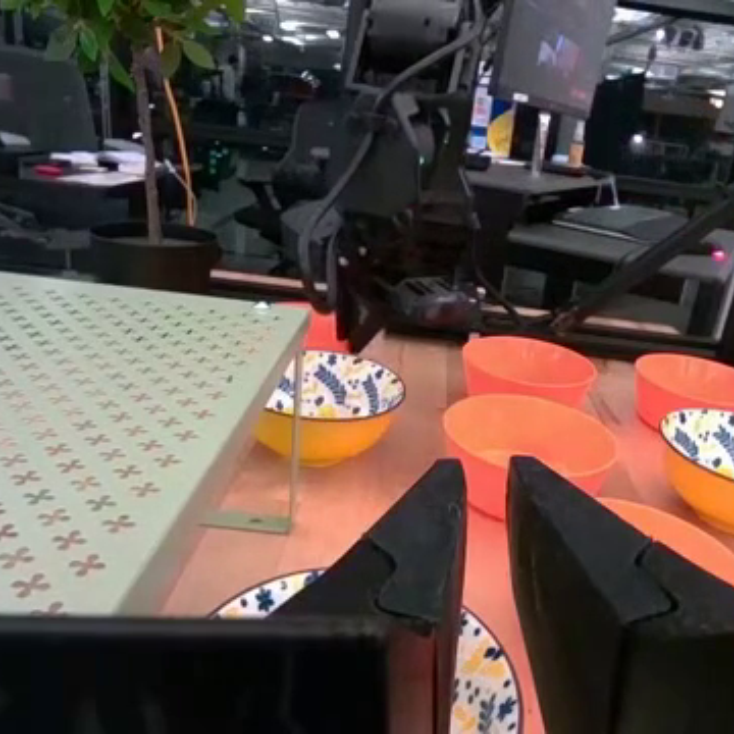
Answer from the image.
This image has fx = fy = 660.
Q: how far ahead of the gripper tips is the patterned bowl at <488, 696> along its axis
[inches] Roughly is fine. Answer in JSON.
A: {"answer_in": 3}
